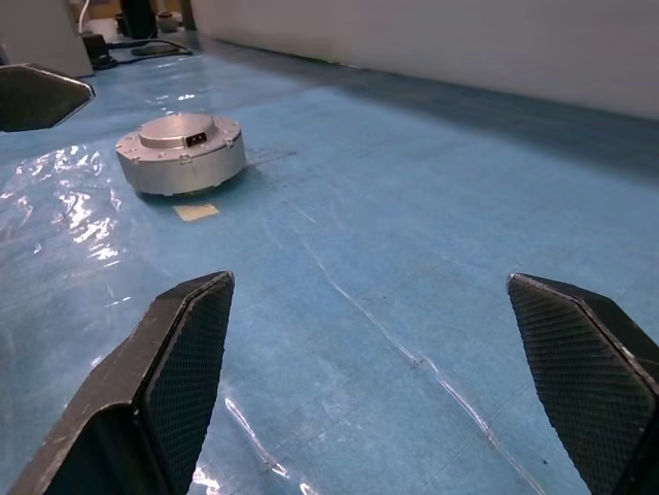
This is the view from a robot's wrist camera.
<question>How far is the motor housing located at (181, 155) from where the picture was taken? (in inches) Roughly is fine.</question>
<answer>11 inches</answer>
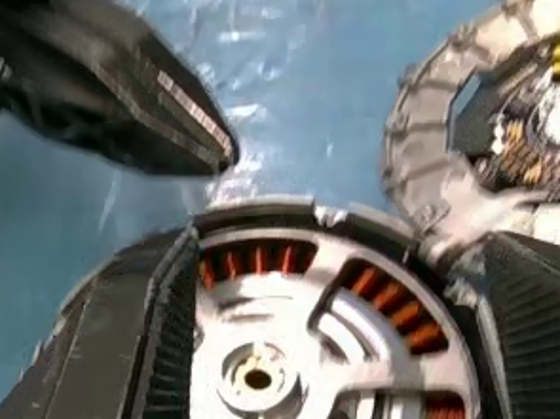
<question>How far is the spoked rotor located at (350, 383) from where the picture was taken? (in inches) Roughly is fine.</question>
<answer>6 inches</answer>
